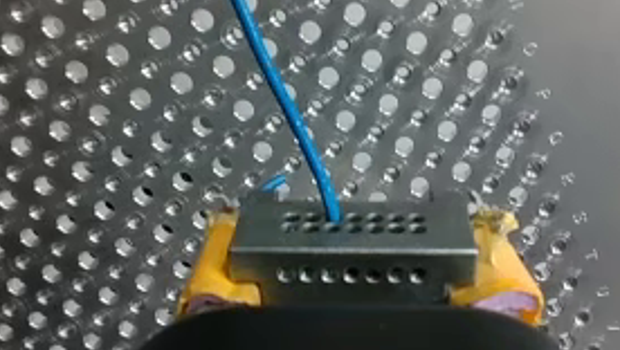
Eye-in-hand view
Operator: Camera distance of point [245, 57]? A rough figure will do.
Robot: 29 cm
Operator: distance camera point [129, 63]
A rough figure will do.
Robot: 30 cm
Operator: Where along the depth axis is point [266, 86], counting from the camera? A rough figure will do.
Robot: 30 cm
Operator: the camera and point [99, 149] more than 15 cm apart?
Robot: yes
